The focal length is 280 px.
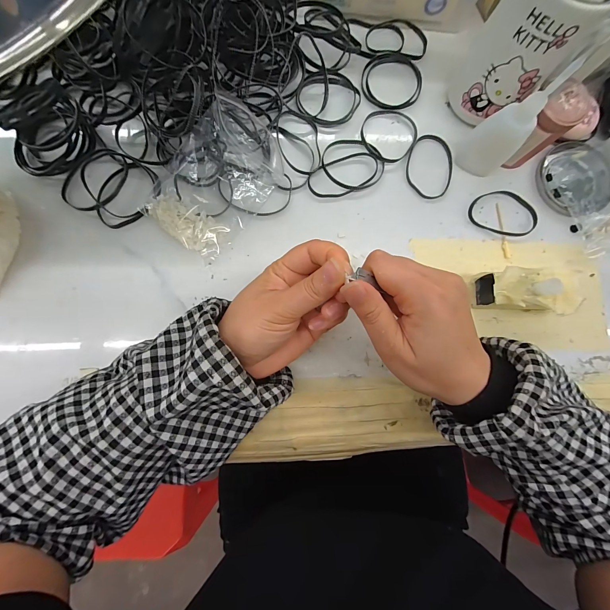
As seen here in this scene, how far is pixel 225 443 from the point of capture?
220mm

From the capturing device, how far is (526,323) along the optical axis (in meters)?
0.283

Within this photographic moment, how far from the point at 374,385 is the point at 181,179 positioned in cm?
27.0

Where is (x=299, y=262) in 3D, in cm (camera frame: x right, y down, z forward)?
(-0.4, -3.0, 20.0)

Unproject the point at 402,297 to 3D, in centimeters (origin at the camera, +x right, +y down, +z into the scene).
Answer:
(6.1, -0.5, 17.6)

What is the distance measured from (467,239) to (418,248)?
52 millimetres

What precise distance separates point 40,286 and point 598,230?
1.806ft

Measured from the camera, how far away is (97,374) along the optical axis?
9.23 inches

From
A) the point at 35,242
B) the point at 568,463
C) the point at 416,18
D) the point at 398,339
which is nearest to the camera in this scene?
the point at 398,339

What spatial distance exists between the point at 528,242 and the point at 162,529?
0.700 meters

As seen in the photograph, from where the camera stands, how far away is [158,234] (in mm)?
269

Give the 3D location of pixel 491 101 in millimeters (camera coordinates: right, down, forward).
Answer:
(177, -193, 267)

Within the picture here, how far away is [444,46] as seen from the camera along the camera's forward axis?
0.988ft

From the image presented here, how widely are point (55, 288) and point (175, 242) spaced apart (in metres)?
0.119

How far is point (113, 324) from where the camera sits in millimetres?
264

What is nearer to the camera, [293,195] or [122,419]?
[122,419]

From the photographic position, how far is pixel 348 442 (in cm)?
25.5

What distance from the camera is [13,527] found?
18.0 cm

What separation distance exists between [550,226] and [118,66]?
0.461 m

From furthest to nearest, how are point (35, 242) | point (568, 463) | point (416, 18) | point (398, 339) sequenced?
point (416, 18), point (35, 242), point (568, 463), point (398, 339)

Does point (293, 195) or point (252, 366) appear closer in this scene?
point (252, 366)

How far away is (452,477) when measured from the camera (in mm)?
448
